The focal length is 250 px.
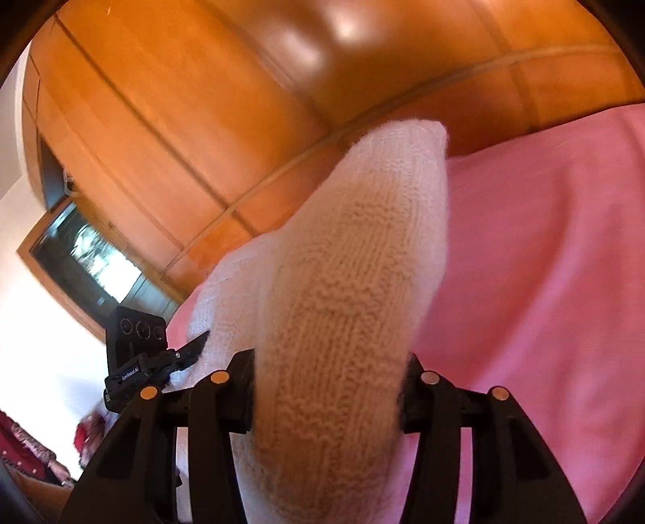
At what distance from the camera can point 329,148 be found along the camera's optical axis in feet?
1.563

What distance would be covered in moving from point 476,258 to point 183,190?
0.706m

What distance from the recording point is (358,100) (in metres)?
0.381

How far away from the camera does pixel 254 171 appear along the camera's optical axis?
547 mm

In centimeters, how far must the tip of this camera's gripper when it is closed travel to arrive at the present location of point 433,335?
13.7

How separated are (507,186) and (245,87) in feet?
1.613

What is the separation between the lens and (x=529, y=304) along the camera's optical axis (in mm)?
158

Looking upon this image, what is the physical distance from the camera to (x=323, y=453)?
0.209 ft

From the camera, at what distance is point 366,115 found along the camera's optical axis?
0.402 meters

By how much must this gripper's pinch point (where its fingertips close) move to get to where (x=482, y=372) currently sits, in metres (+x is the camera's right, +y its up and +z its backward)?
(0.128, -0.046, -0.026)

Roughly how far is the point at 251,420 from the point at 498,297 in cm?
21.9

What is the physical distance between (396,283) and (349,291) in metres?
0.017

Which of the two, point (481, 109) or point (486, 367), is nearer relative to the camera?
point (486, 367)

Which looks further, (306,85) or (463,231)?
(306,85)

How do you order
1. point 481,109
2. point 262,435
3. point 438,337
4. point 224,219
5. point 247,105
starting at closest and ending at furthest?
point 262,435 < point 438,337 < point 481,109 < point 247,105 < point 224,219

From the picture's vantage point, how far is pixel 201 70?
348mm

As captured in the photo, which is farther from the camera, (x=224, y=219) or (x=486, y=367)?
(x=224, y=219)

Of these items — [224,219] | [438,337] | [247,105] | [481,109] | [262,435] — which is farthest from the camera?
[224,219]

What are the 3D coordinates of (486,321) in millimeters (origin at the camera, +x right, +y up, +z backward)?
(147, -47, -181)

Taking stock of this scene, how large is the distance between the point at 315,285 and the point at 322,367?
0.027m

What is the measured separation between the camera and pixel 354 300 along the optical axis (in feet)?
0.261

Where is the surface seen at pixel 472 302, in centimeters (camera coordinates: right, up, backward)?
(14.3, -3.2, -20.2)

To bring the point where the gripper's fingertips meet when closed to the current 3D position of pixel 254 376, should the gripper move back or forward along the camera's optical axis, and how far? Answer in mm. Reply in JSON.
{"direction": "back", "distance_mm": 50}

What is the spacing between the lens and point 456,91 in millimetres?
309

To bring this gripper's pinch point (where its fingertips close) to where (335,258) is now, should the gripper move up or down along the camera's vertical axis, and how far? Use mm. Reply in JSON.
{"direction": "up", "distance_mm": 40}

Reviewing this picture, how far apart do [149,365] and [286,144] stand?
19.19 inches

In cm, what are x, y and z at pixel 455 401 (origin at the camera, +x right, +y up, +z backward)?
(4.2, -4.1, -6.1)
